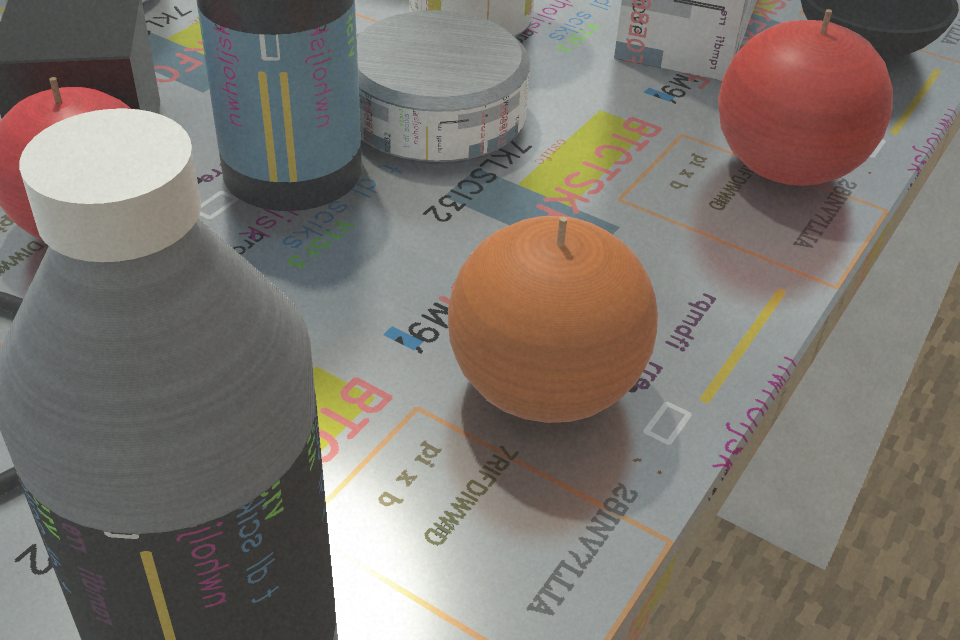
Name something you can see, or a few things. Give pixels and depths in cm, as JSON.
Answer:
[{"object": "bowl", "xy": [889, 19], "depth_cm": 60.3}]

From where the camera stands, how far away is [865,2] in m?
0.609

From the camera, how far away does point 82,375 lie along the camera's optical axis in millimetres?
208

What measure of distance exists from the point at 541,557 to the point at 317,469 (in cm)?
11.2

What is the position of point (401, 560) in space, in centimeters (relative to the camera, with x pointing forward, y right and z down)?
(34.3, -2.4, 7.4)

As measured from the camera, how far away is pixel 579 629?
327 mm

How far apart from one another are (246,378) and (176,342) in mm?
17

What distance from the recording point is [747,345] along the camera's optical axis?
41.9 centimetres

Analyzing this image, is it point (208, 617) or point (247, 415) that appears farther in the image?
point (208, 617)

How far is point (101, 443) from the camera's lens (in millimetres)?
210

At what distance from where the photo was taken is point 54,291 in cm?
20.8

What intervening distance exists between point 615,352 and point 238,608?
149 millimetres

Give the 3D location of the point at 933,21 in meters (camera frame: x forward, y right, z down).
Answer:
(0.584, 0.239, -0.157)

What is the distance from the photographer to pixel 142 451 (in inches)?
8.30

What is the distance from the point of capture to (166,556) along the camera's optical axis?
0.752 ft

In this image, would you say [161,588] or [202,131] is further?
[202,131]

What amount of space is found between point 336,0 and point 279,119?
5.2 centimetres
